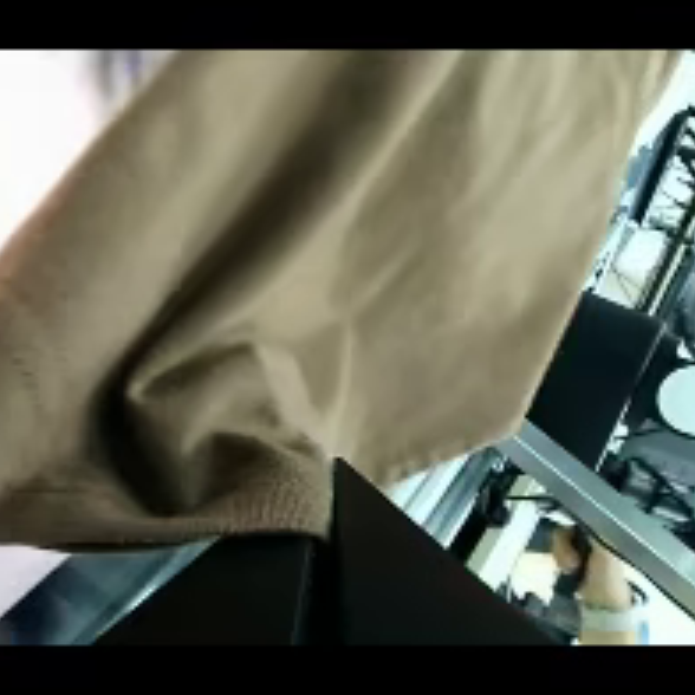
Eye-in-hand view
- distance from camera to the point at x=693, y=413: 64.7cm
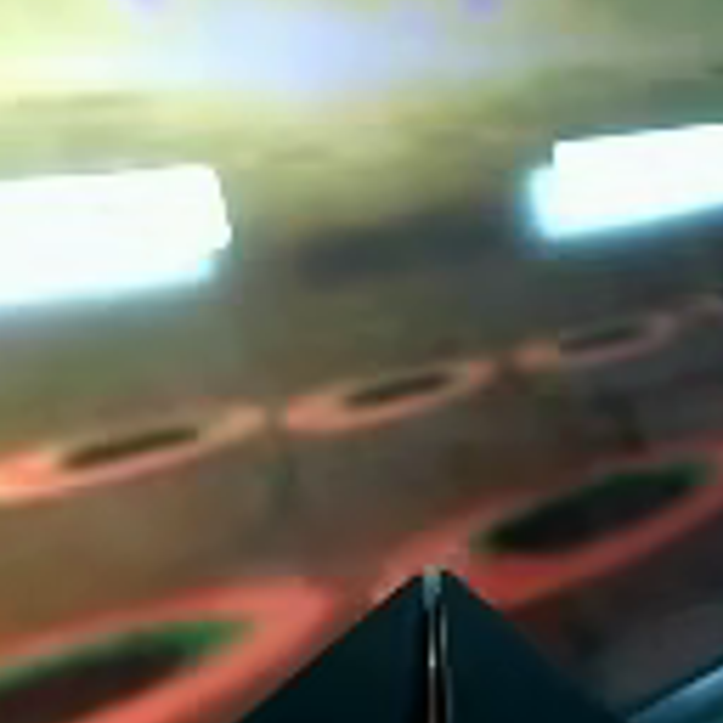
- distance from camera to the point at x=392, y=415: 52.1cm
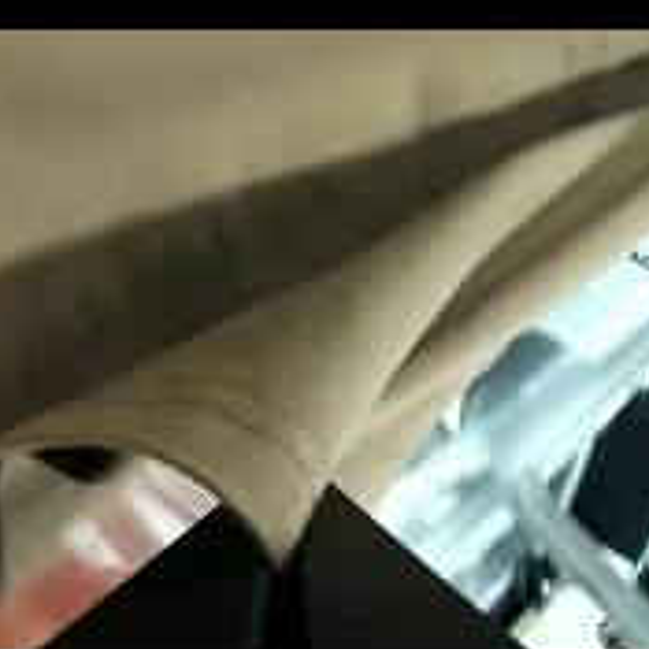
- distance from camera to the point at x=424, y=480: 52.0cm
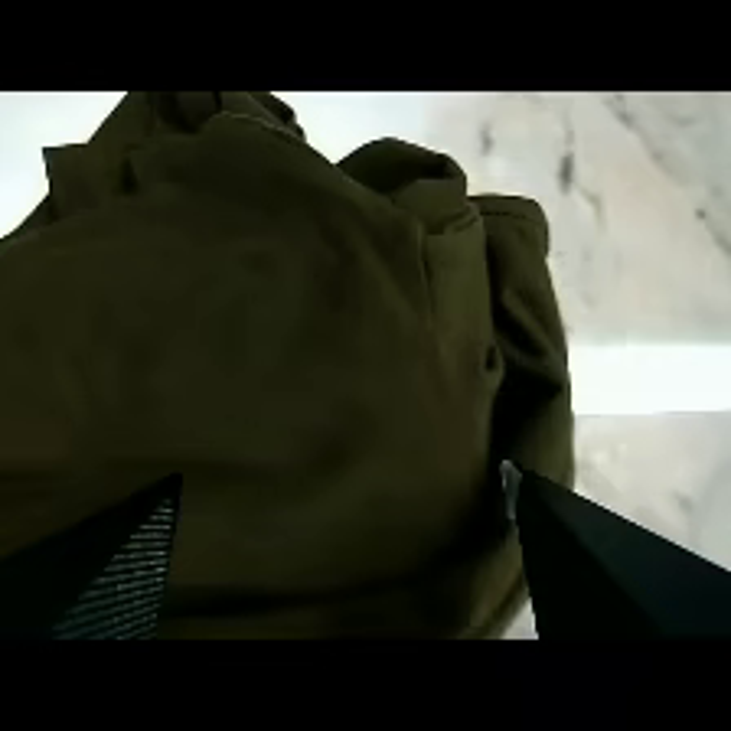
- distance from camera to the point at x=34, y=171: 27.8cm
